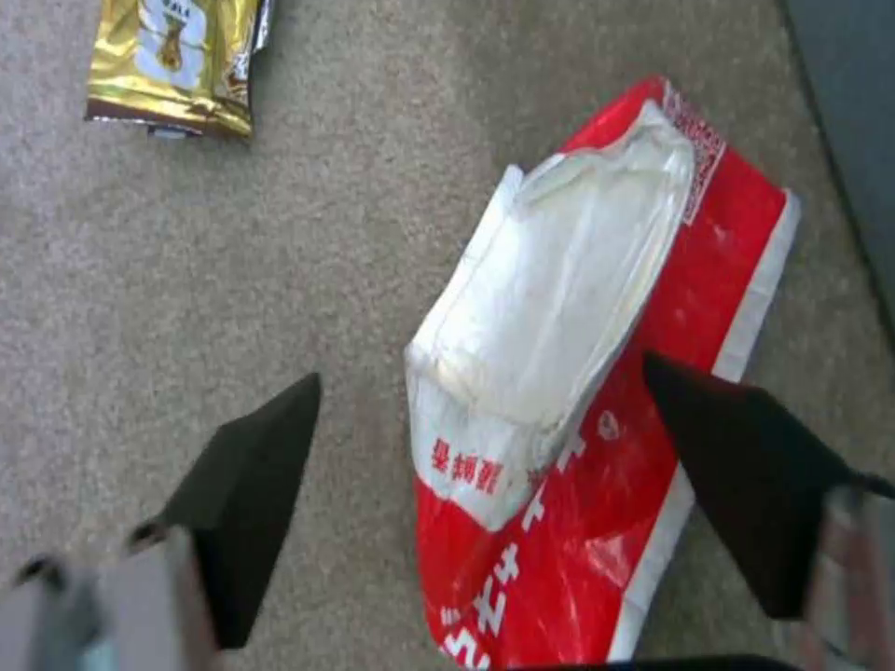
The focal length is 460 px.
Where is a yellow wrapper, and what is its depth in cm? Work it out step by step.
Location: (169, 66)
Endpoints: (92, 61), (248, 68)
Size in the image = sqrt((248 - 92)^2 + (68 - 61)^2) = 156 px
Physical size: about 5.4 cm
Depth = focal length * physical size / size in the image = 460 * 5.4 / 156 = 15.9 cm
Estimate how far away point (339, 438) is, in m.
0.161
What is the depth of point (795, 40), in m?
0.173
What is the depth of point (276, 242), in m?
0.170
